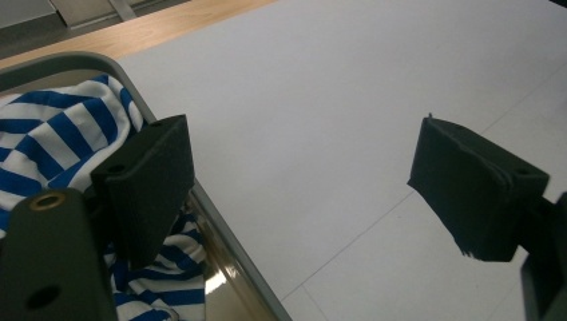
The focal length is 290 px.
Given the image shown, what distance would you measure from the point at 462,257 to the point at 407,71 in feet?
0.67

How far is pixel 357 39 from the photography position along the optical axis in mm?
351

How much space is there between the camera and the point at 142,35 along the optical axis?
1.169 feet

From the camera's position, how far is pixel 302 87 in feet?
0.98

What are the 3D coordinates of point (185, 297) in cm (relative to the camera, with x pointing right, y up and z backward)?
(-6.0, -8.6, -17.9)

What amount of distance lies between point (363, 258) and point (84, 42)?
1.290ft

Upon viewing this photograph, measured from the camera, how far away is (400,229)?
21.9 cm

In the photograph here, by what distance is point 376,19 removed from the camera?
1.240ft

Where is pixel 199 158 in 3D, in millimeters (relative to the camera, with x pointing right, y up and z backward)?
(-69, 1, -242)

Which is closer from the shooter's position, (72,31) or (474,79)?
(474,79)

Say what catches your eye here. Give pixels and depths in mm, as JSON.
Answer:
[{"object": "white table", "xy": [321, 100], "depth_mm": 290}, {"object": "striped cloth", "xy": [60, 137], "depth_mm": 147}]

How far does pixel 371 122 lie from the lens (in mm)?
278

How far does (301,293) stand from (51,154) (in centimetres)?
16.4

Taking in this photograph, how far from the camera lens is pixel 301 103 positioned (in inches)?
11.24

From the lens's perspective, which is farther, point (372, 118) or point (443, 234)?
point (372, 118)

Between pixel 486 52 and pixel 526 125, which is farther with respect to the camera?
pixel 486 52

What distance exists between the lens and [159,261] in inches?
6.49

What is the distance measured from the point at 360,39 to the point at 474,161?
1.035ft
